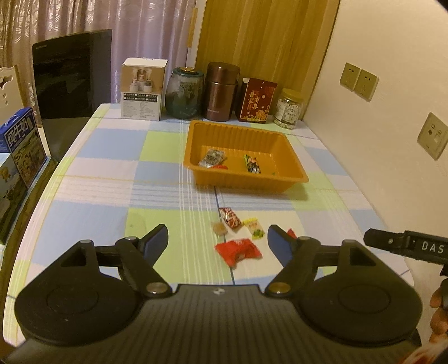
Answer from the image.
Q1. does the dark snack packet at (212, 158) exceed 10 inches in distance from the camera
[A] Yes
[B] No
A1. A

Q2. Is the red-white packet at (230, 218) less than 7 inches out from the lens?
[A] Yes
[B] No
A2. B

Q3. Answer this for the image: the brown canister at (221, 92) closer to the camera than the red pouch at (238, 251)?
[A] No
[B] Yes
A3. A

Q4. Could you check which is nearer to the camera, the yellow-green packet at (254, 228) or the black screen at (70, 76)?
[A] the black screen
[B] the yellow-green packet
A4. B

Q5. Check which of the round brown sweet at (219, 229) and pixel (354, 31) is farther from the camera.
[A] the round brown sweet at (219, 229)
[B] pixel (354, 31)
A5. B

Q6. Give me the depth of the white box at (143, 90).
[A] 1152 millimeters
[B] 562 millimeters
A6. B

